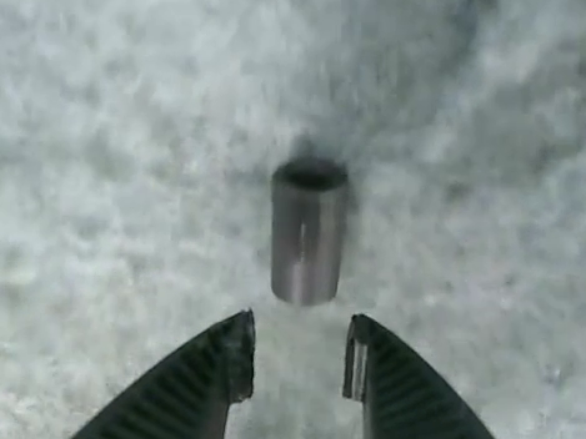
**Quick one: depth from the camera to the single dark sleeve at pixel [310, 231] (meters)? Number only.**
0.136

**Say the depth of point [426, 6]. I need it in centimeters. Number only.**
11.8

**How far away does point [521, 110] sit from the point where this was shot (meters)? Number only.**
0.128

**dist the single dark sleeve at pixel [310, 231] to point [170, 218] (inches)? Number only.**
1.6

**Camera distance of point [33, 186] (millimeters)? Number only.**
148

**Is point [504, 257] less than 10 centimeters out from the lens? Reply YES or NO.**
NO

